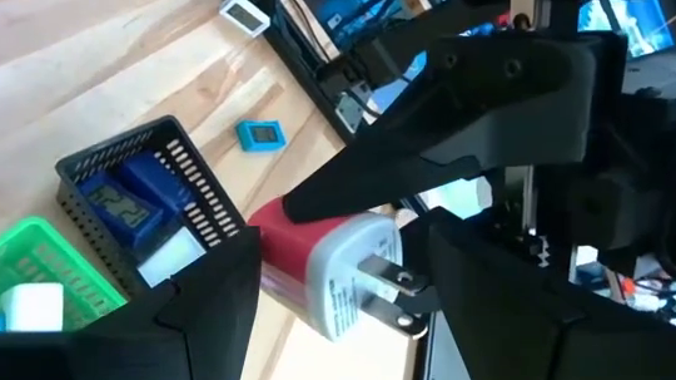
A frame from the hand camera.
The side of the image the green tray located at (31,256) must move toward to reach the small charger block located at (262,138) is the right.
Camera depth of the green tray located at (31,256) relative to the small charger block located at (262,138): closer.
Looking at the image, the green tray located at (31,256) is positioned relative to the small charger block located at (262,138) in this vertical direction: down.
